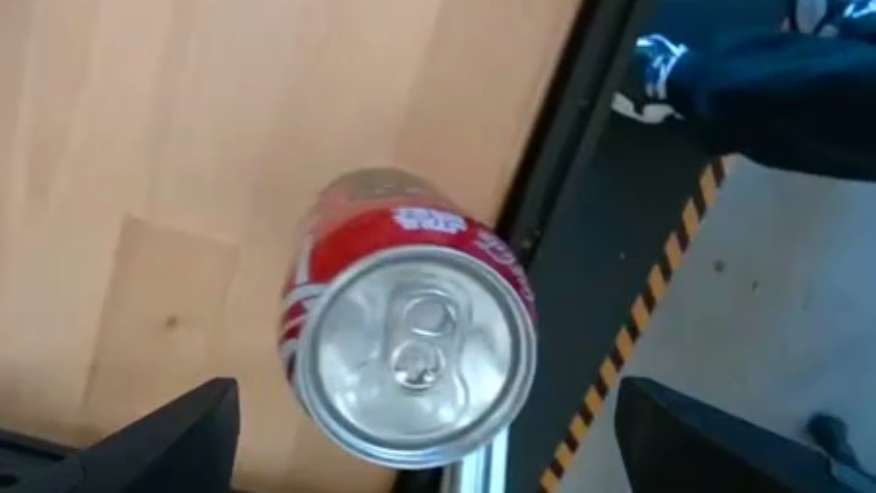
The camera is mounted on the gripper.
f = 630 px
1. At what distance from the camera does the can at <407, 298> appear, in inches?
I'd say 5.4 in.
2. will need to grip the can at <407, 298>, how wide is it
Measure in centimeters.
Around 6.4 cm across.
